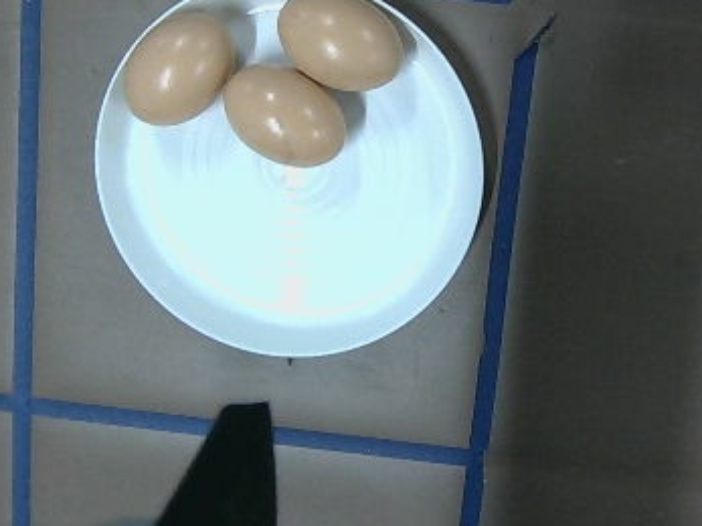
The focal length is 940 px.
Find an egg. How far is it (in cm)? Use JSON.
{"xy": [338, 37], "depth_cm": 40.4}
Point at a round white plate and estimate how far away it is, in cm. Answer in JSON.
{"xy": [280, 259], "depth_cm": 45.8}
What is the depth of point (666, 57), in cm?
43.7
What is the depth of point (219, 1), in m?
0.43
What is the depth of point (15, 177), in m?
0.46
